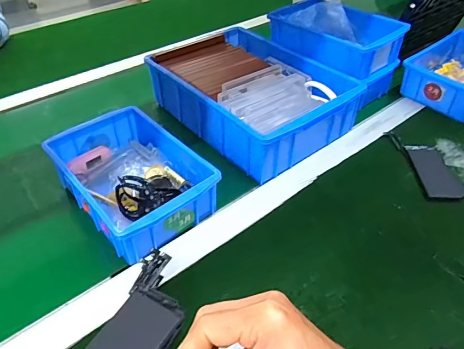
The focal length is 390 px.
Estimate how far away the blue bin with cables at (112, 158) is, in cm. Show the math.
Edge pixels: (101, 115), (178, 235)
Physical size: about 18.0 cm
Size in the image = sqrt((178 - 101)^2 + (235 - 115)^2) = 143 px
Distance from the camera = focal length * physical size / size in the image = 390 * 18.0 / 143 = 49.1 cm
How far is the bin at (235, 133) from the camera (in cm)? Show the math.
Edge pixels: (145, 58), (329, 143)
Physical size: about 32.8 cm
Size in the image = sqrt((329 - 145)^2 + (143 - 58)^2) = 203 px
Distance from the camera = focal length * physical size / size in the image = 390 * 32.8 / 203 = 63.0 cm
